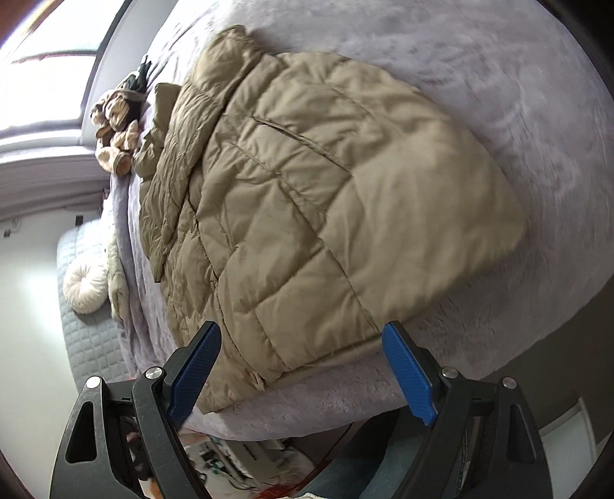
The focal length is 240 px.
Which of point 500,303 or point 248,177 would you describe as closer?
point 500,303

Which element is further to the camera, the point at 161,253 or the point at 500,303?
the point at 161,253

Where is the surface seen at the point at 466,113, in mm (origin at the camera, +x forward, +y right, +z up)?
(108, 112, 101)

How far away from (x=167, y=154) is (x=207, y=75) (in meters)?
0.160

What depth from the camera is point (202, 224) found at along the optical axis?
0.959ft

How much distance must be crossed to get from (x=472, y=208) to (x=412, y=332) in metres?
0.094

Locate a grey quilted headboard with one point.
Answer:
[88,345]

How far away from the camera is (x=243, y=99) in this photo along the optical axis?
210mm

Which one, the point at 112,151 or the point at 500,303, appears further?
the point at 112,151

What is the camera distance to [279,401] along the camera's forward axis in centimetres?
25.7

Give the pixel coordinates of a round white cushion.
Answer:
(86, 284)

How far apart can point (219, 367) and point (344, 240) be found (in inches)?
9.32

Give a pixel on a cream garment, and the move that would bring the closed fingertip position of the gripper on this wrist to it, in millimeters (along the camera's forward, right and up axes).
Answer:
(118, 276), offset (599, -705, -15)

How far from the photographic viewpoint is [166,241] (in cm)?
40.3

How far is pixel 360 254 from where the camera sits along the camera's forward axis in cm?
14.5

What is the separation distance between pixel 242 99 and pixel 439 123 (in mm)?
206

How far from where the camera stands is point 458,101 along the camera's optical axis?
0.357 feet

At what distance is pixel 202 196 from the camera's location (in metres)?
0.265

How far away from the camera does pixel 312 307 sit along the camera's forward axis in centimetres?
16.9

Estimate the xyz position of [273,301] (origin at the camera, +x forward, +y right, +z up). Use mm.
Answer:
(195, -23, -31)
